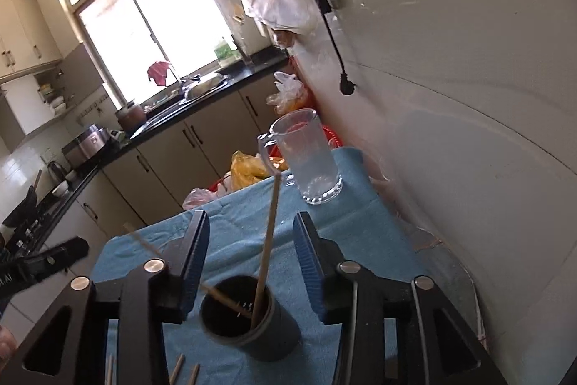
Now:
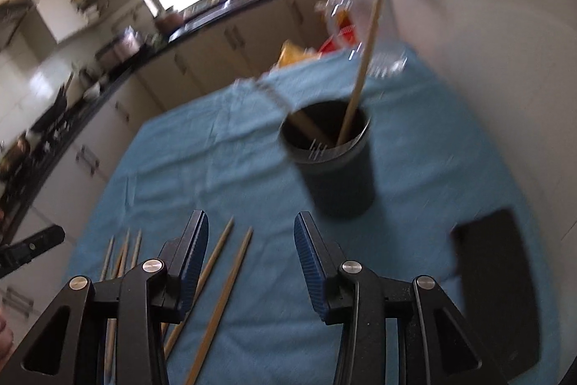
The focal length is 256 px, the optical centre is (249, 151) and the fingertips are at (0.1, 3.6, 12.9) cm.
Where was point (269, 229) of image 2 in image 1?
[213, 363]
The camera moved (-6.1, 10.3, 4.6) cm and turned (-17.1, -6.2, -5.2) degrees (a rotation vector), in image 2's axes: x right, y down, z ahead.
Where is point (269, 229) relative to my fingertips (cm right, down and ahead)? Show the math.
Match in image 1: (213, 363)
Lens distortion: too large to triangulate
Depth by eye ~ 27.7 cm
Right of the camera ~ 2.2 cm
Down from the camera ~ 8.7 cm
Offset = (right, down, depth) - fingertips = (2.2, 8.7, 27.7) - (0.1, 3.6, 12.9) = (2.1, 5.1, 14.8) cm
If I closed now, would that point be between the fingertips? no
